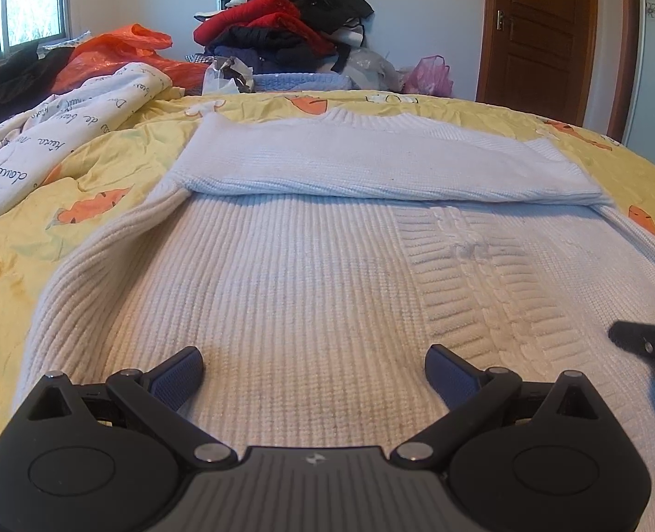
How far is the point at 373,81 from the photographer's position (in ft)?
5.33

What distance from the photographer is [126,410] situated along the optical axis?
71 mm

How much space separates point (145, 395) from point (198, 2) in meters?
2.63

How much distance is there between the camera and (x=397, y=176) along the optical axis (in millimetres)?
258

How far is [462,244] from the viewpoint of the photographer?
0.689 feet

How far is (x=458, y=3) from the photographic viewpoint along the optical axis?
1.64 metres

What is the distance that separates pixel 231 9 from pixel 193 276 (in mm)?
1730

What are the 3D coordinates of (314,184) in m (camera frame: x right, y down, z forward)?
(-0.009, -0.059, 0.245)

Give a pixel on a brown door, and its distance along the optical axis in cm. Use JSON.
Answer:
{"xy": [545, 35], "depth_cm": 160.0}

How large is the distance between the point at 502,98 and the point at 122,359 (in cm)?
251.9

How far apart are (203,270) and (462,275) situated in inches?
5.73

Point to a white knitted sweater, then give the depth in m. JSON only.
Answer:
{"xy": [301, 284], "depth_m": 0.178}

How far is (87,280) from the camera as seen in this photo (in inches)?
5.33

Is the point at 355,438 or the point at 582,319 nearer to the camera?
the point at 355,438

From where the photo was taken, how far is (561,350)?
0.14 meters

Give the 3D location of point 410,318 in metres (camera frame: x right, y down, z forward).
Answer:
(0.040, 0.025, 0.162)

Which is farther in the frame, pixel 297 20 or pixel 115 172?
pixel 297 20

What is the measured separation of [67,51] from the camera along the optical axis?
2.030 ft

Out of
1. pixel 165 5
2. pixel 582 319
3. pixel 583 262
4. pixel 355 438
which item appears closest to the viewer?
pixel 355 438
